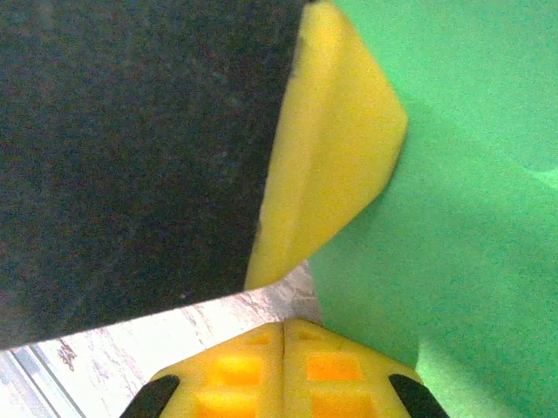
Pixel (280, 355) sits 7.2 cm from the camera.
As for pixel (103, 381) and pixel (473, 251), the farther away is pixel (103, 381).
Pixel (463, 89) appears at a camera distance of 6.1 cm.
Measured from the camera, pixel (215, 367) is 7.0 cm away.
From where the picture was taken, pixel (371, 43) is about 6.8 cm away.
